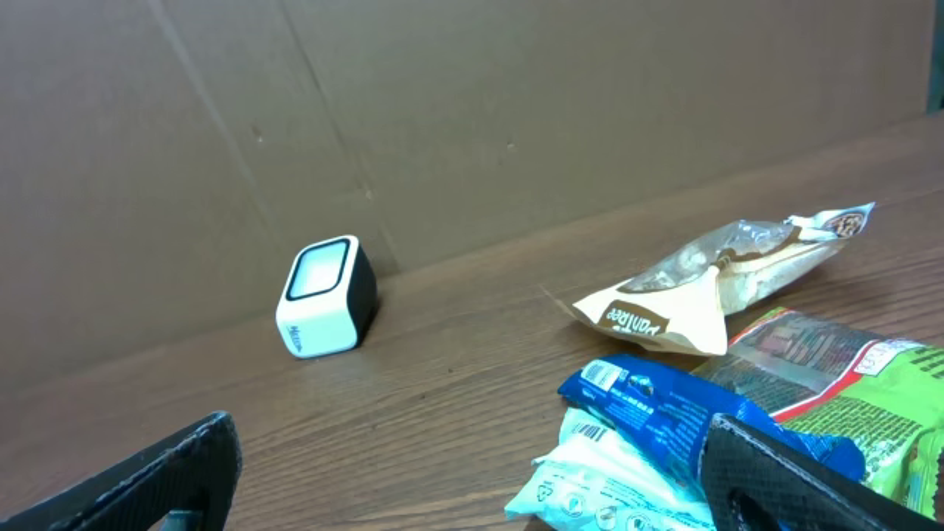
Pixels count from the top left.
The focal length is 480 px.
The gripper needs to line up with the tan packet at (664,310); what side-to-side move does that take?
1: 0.136m to the right 2: 0.136m to the left
1
What's the fingertip-to-target distance if the target is the blue packet at (660,404)?
1: 0.373m 2: 0.099m 3: 0.192m
3
Going 0.09m along the direction the fingers point: short of the tan packet at (664,310) still?
1: Yes 2: No
1
